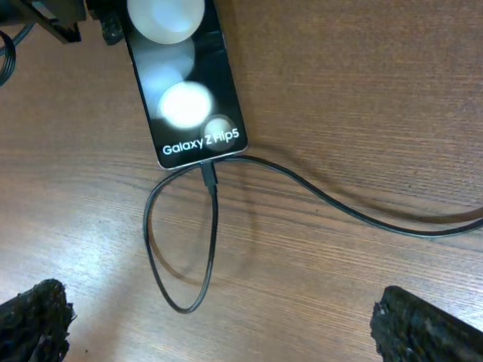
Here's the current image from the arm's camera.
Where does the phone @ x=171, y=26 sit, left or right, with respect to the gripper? left
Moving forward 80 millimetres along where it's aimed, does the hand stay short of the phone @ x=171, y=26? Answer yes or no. Yes
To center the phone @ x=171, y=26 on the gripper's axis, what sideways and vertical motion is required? Left 40 millimetres / up 74 millimetres
